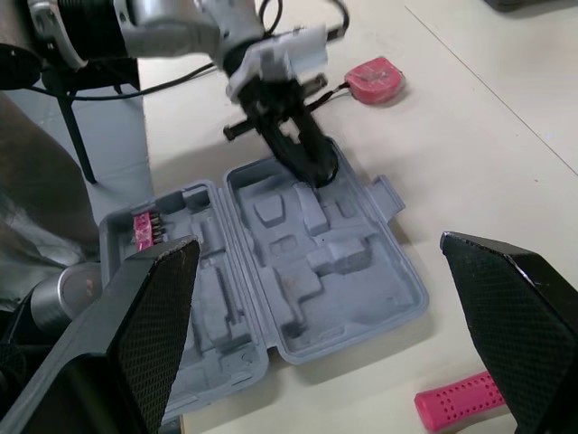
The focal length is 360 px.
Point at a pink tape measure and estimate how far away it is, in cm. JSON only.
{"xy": [375, 77], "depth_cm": 40.4}
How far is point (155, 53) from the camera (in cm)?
30.6
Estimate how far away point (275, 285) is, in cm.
28.8
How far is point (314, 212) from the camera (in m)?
0.319
